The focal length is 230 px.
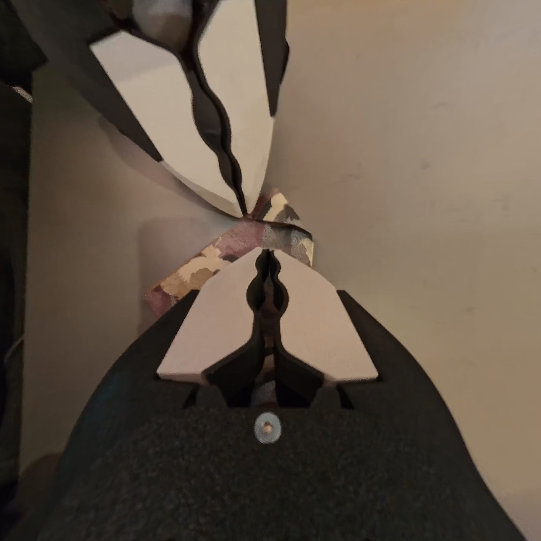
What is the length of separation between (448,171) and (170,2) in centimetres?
17.7

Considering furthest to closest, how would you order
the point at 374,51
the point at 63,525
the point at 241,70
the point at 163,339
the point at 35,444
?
the point at 374,51 > the point at 35,444 > the point at 241,70 > the point at 163,339 > the point at 63,525

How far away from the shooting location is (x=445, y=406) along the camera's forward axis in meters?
0.06

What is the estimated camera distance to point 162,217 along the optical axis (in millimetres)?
157

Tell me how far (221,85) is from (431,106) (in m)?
0.15

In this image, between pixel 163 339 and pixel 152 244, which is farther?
pixel 152 244

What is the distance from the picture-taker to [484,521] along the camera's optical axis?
0.134 feet

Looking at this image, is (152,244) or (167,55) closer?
(167,55)

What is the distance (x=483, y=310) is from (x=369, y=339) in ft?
0.40

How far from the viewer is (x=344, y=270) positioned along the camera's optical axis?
149 millimetres

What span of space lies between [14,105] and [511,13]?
372 millimetres

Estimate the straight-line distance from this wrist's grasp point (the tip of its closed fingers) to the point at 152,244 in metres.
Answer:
0.08

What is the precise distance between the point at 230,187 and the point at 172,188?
58mm

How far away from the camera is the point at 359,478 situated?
4.2 centimetres

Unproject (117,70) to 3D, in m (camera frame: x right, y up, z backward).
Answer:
(-0.056, 0.074, -0.084)

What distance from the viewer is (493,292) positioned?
144 millimetres

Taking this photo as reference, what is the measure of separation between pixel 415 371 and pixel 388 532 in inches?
1.52

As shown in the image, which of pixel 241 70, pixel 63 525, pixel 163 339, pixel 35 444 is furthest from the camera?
pixel 35 444

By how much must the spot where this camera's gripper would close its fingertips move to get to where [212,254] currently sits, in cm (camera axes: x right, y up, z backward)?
(-3.8, 0.0, -1.0)

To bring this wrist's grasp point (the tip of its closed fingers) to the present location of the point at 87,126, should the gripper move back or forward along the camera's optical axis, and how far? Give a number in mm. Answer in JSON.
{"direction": "forward", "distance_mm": 23}

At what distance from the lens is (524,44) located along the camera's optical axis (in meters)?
0.16

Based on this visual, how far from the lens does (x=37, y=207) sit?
0.525 feet

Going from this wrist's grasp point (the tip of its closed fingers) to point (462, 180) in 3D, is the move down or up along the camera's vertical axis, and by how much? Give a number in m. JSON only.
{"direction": "up", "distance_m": 0.050}

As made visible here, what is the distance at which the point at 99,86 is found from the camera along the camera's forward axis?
8.5 cm

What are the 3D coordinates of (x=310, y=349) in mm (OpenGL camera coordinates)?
(13, -25, -71)

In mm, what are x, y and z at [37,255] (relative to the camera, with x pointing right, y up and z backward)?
(-161, 10, -156)

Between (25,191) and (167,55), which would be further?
(25,191)
